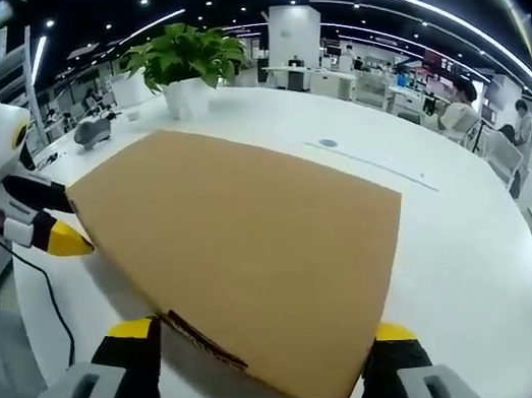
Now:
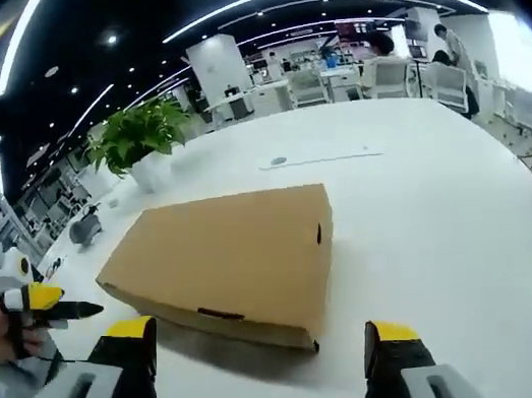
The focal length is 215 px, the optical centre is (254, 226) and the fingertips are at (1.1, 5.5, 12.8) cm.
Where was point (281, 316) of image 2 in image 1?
[295, 386]
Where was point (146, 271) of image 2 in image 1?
[121, 206]
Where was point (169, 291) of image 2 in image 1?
[136, 254]
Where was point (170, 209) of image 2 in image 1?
[190, 137]
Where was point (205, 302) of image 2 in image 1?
[187, 304]
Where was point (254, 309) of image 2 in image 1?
[260, 355]
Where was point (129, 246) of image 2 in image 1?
[119, 162]
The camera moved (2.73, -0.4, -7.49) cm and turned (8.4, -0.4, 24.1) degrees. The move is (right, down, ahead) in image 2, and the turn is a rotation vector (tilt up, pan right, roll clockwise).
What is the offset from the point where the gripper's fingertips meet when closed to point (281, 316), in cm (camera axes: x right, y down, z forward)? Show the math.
Same point in image 1: (295, 386)
Lens distortion: too large to triangulate
Estimated depth ≈ 12.4 cm
Right of the camera ≈ 1.7 cm
Down from the camera ≈ 5.6 cm
From the fingertips = (right, down, depth) − fingertips = (1.7, 5.6, 12.4) − (1.1, 5.5, 12.8) = (0.6, 0.1, -0.4) cm
If I closed now, would that point be between the fingertips? yes
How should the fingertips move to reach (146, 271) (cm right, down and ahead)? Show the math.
Same point in image 1: (121, 206)
Lens distortion: too large to triangulate
Estimated depth ≈ 21.0 cm
Right of the camera ≈ -11.8 cm
Down from the camera ≈ 5.0 cm
From the fingertips = (right, down, depth) − fingertips = (-11.8, 5.0, 21.0) − (1.1, 5.5, 12.8) = (-12.9, -0.5, 8.2) cm
If I closed now, would that point be between the fingertips? no
